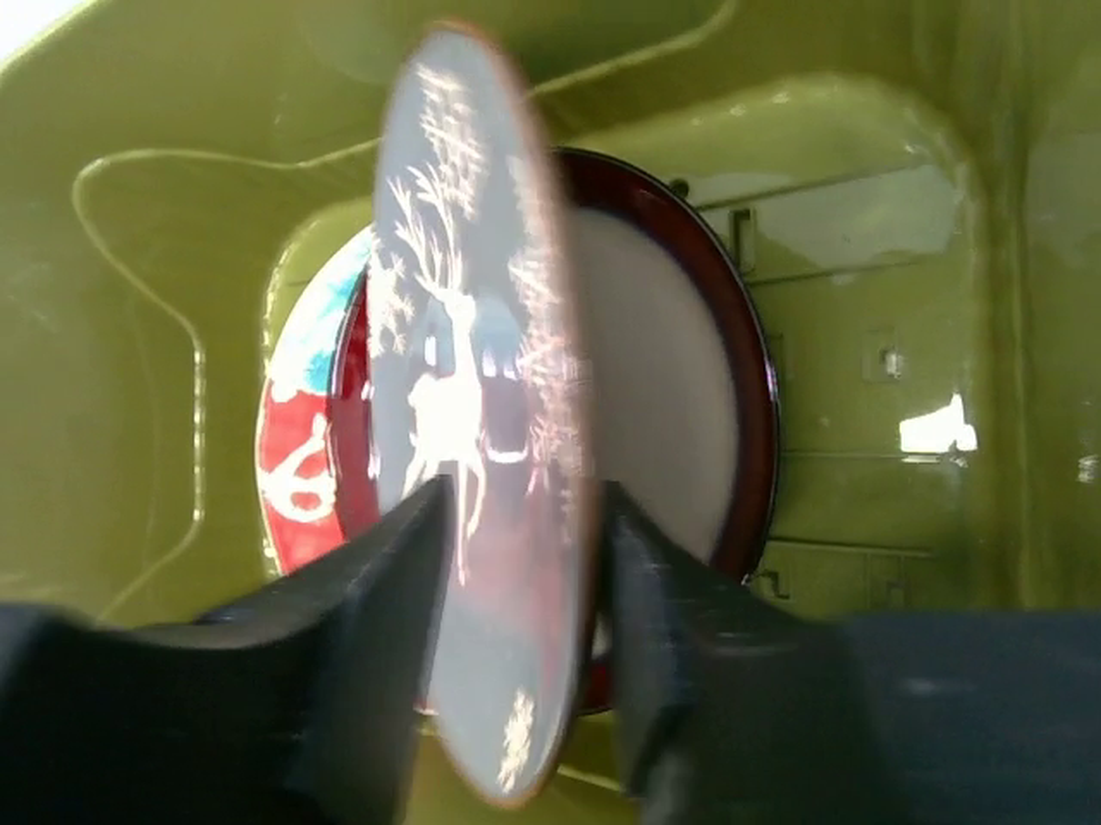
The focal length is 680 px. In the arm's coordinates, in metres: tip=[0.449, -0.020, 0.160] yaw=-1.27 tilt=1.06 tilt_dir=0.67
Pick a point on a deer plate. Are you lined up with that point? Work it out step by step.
Deer plate: at (479, 361)
Where the gripper would land if lowered straight down: (522, 497)
Gap right in the image ≈ -0.005 m
Gap up in the image ≈ 0.030 m
Image right, in the arm's axes = (cos(yaw), sin(yaw)) = (cos(-1.27), sin(-1.27)) = (0.296, -0.955)
Image up, in the arm's axes = (-sin(yaw), cos(yaw)) = (0.955, 0.296)
Move = gap right · image right + gap up · image up = -0.005 · (0.296, -0.955) + 0.030 · (0.955, 0.296) = (0.027, 0.014) m
Goal = tip + move = (0.449, -0.020) + (0.027, 0.014) = (0.476, -0.006) m
Length of the move = √(0.027² + 0.014²) = 0.030 m
Lined up (within 0.02 m)? 0.030 ≥ 0.02, so no
